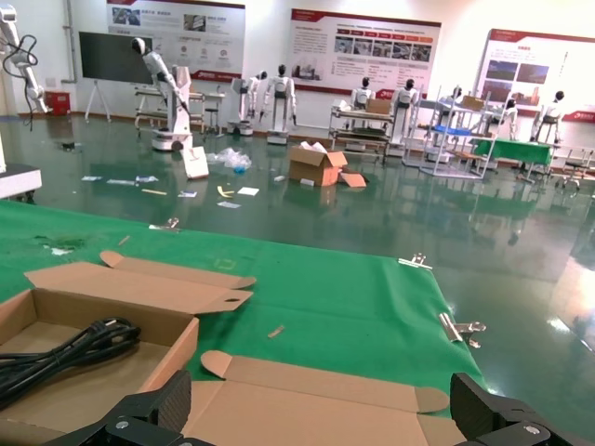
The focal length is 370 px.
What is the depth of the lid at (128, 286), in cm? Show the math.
Actual span ≈ 32.6 cm
Endpoints: (36, 270), (239, 306)
Span in the image = √((239 − 36)² + (306 − 270)²) = 206 px
Depth = focal length × actual span ÷ span in the image = 370 × 32.6 ÷ 206 = 58.6 cm
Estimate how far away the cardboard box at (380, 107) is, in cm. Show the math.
Actual span ≈ 41.2 cm
Endpoints: (366, 107), (390, 107)
Span in the image = 390 − 366 = 24 px
Depth = focal length × actual span ÷ span in the image = 370 × 41.2 ÷ 24 = 635.2 cm
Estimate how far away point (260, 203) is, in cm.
375.5
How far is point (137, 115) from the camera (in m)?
6.96
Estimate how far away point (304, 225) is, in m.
3.32
